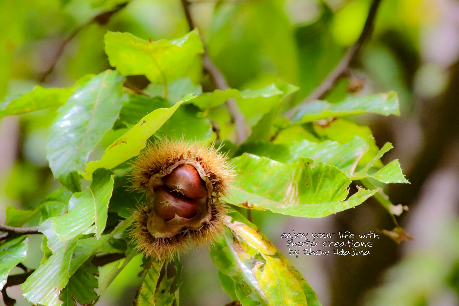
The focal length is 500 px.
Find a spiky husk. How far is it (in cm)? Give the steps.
Pixel: (163, 166)
Opposite edges: (159, 258), (195, 142)
Span in the image = √((195 - 159)² + (258 - 142)²) = 121 px
True span ≈ 7.7 cm
Distance from the camera = focal length × true span / span in the image = 500 × 7.7 / 121 = 31.8 cm
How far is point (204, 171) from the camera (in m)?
0.31
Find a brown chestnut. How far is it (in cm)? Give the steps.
Pixel: (186, 182)
Opposite edges: (169, 173), (206, 192)
Span in the image = √((206 - 169)² + (192 - 173)²) = 42 px
True span ≈ 2.6 cm
Distance from the camera = focal length × true span / span in the image = 500 × 2.6 / 42 = 31.0 cm
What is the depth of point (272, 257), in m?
0.32
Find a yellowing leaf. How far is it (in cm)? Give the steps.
Pixel: (152, 55)
Opposite edges: (105, 52), (201, 52)
Span in the image = 201 - 105 = 96 px
True span ≈ 6.8 cm
Distance from the camera = focal length × true span / span in the image = 500 × 6.8 / 96 = 35.4 cm
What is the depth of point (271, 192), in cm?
32.0
